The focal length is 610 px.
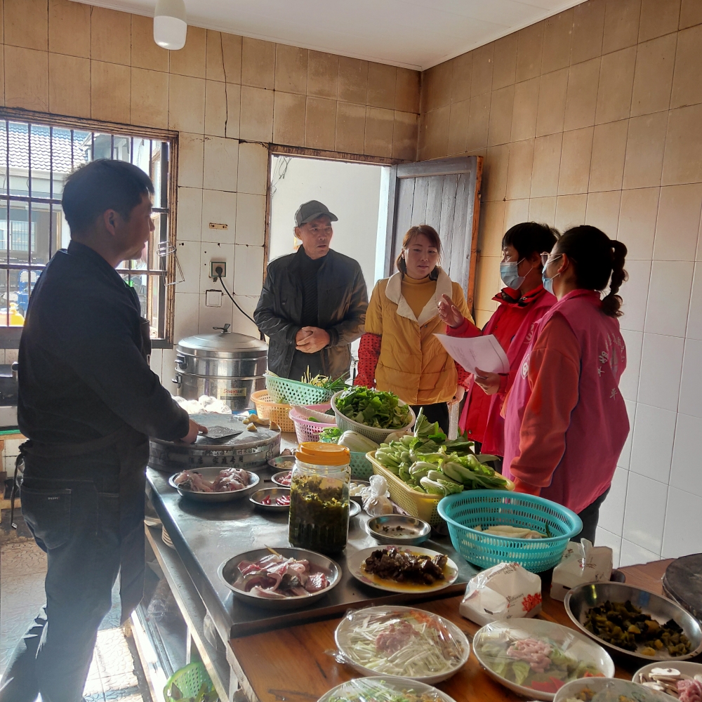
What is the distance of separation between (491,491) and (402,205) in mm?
3881

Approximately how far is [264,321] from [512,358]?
1.50 m

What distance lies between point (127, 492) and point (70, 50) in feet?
11.3

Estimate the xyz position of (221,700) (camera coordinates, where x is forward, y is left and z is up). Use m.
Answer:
(1.44, 0.31, -0.83)

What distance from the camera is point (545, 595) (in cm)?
137

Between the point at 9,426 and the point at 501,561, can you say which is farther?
the point at 9,426

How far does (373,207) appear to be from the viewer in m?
7.55

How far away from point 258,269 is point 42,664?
3.34 meters

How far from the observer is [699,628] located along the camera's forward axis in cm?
115

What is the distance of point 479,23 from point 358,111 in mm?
1186

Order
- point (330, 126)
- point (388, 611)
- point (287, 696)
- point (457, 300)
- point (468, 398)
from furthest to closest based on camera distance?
point (330, 126) → point (457, 300) → point (468, 398) → point (388, 611) → point (287, 696)

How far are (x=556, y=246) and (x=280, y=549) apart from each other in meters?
1.28

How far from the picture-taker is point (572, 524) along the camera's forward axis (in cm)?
144

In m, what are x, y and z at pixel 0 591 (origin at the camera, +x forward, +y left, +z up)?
(3.09, 1.78, -1.22)

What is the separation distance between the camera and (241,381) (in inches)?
167

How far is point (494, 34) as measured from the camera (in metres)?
4.29

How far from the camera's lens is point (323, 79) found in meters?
4.77

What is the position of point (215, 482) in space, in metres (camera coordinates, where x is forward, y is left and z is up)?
(1.84, 0.41, -0.40)

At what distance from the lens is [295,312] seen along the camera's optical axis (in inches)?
136

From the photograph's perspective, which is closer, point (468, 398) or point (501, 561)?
point (501, 561)

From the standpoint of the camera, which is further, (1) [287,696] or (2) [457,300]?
(2) [457,300]

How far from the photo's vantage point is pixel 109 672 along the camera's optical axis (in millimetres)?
2537

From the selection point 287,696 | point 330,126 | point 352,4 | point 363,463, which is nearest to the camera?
point 287,696
